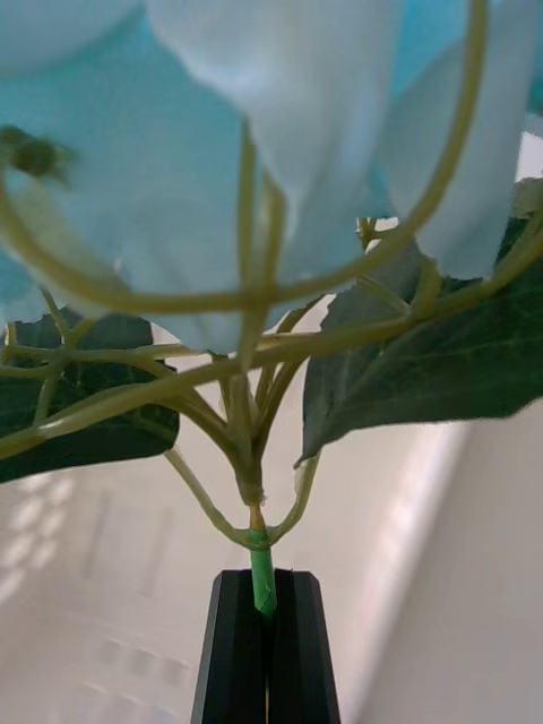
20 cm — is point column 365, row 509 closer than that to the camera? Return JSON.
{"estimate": false}
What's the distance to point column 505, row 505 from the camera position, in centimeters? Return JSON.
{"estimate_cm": 34.5}
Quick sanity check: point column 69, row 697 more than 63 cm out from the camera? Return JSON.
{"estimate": false}
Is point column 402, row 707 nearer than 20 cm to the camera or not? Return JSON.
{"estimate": false}
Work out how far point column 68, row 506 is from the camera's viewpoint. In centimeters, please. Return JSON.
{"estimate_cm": 32.3}
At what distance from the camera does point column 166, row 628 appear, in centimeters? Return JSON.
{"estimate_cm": 34.3}
